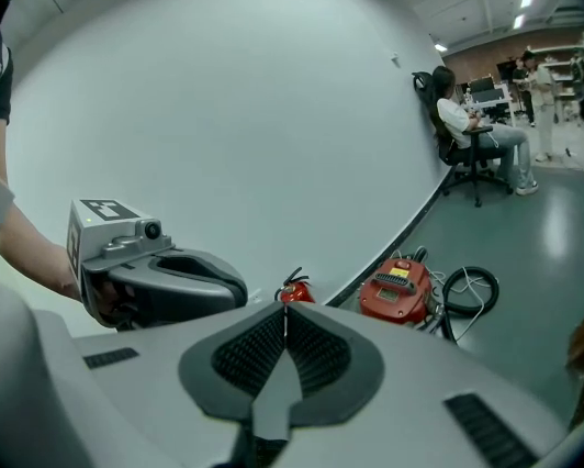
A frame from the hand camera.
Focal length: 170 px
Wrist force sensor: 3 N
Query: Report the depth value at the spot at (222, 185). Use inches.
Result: 23.7
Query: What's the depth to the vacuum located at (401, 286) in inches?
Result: 17.4
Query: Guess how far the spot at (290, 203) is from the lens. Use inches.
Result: 28.9
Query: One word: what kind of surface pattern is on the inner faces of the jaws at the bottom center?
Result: Mesh
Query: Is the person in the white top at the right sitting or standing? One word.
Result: Sitting
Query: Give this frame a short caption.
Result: Handheld grippers in an office
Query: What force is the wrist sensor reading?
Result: The wrist force sensor reads 3 N.
